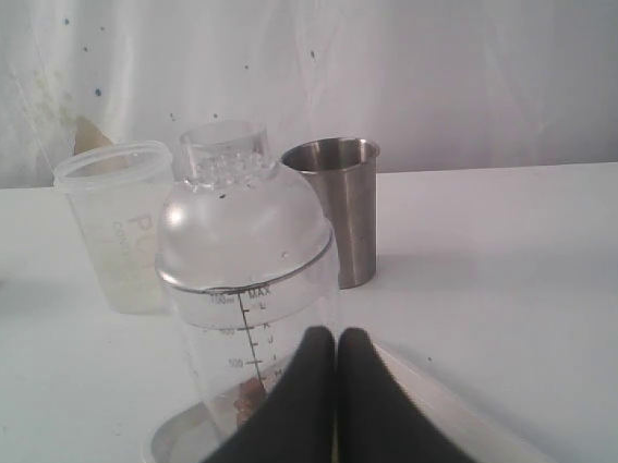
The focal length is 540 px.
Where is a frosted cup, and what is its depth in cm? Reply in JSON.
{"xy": [117, 185], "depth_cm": 44.9}
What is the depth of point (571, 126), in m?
0.72
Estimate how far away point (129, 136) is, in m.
0.84
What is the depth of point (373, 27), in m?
0.70
